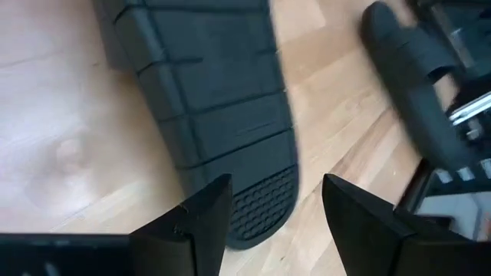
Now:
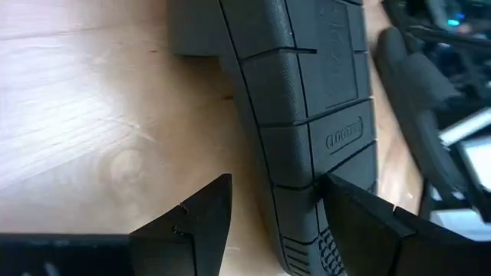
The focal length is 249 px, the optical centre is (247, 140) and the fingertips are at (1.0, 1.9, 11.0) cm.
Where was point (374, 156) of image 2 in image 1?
[290, 140]
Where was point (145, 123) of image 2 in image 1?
[85, 119]
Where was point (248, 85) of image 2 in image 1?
[145, 92]
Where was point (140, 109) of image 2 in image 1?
[81, 108]
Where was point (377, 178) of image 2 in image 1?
[299, 160]
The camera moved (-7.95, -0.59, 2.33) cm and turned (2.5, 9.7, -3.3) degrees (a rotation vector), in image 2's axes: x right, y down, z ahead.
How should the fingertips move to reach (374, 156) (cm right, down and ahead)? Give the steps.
In image 1: (290, 140)
Lens distortion: small
Without the rotation = (290, 140) rotated by (-2.5, -9.7, 3.3) degrees = (247, 152)
Shift in x = 247 - 374 = -127 px
Pixels from centre = 247 - 247 = 0 px
Depth = (focal length × move right - pixels from centre × move ahead) / shift = (249 × (-7.95) - 0 × 2.33) / (-127) = (-1979.55 - 0) / (-127) = -1979.55 / (-127) = 15.6 cm
Right of the camera = (x - centre x) × depth / focal length = (374 - 247) × 15.6 / 249 = 8.0 cm
Down from the camera = (y - centre y) × depth / focal length = (156 - 140) × 15.6 / 249 = 1.0 cm
From the fingertips = (right, down, depth) - fingertips = (8.0, 1.0, 15.6) - (1.0, 1.9, 11.0) = (7.0, -0.9, 4.6) cm
Between the fingers? no
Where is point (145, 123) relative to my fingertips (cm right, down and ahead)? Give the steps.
In image 1: (85, 119)
Lens distortion: small
Without the rotation = (85, 119) rotated by (-2.5, -9.7, 3.3) degrees = (19, 116)
Shift in x = 19 - 145 = -126 px
Pixels from centre = 19 - 247 = -228 px
Depth = (focal length × move right - pixels from centre × move ahead) / shift = (249 × (-7.95) - (-228) × 2.33) / (-126) = (-1979.55 - (-531.24)) / (-126) = -1448.31 / (-126) = 11.5 cm
Right of the camera = (x - centre x) × depth / focal length = (145 - 247) × 11.5 / 249 = -4.7 cm
Down from the camera = (y - centre y) × depth / focal length = (123 - 140) × 11.5 / 249 = -0.8 cm
From the fingertips = (right, down, depth) - fingertips = (-4.7, -0.8, 11.5) - (1.0, 1.9, 11.0) = (-5.7, -2.7, 0.5) cm
Between the fingers? no
